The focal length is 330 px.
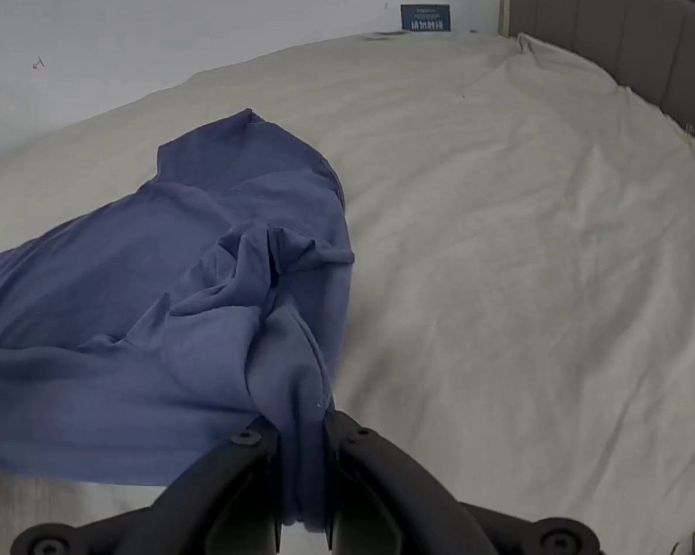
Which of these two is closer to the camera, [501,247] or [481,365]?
[481,365]

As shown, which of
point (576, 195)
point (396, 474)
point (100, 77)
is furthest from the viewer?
point (100, 77)

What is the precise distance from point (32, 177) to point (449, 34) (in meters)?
1.199

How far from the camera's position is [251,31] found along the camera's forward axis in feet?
2.596

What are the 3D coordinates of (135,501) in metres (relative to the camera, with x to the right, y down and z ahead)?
(-0.137, 0.154, 0.158)

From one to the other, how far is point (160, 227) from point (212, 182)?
65mm

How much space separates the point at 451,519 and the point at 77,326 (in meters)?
0.279

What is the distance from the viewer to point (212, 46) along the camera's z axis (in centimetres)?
79.3

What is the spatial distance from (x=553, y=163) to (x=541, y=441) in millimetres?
338

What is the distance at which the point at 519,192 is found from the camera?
33.3 centimetres

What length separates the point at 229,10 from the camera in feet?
2.378

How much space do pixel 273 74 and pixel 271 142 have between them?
1.610ft

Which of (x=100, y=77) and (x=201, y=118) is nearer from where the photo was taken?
(x=201, y=118)

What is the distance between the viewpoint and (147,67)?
0.771 metres

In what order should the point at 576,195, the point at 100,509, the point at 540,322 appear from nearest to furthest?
1. the point at 100,509
2. the point at 540,322
3. the point at 576,195

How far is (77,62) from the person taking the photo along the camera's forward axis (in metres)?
0.664

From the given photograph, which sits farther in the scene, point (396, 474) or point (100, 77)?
point (100, 77)

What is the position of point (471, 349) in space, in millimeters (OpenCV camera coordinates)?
(92, 52, 232)

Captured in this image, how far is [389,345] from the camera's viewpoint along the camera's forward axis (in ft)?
0.777

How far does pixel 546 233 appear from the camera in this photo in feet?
0.974

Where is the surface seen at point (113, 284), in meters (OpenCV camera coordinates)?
(-0.188, 0.006, 0.223)

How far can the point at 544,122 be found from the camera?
0.430 meters

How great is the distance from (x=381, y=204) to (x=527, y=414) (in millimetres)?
229
